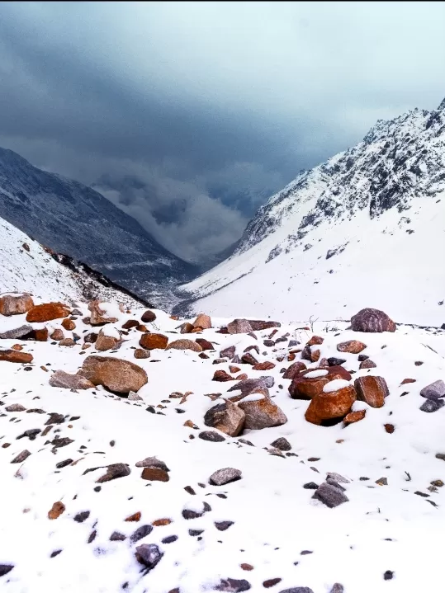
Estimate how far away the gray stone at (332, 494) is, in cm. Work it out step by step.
Edge pixels: (320, 483), (348, 501)
Physical span ≈ 34.8 cm
Apparent span = √((348 − 320)² + (501 − 483)²) = 33 px
Focal length ≈ 390 px
Distance = focal length × physical span ÷ apparent span = 390 × 34.8 ÷ 33 = 411.3 cm
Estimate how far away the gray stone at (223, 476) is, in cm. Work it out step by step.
Edge pixels: (208, 482), (241, 471)
Physical span ≈ 40.0 cm
Apparent span = √((241 − 208)² + (482 − 471)²) = 35 px
Distance = focal length × physical span ÷ apparent span = 390 × 40.0 ÷ 35 = 445.7 cm
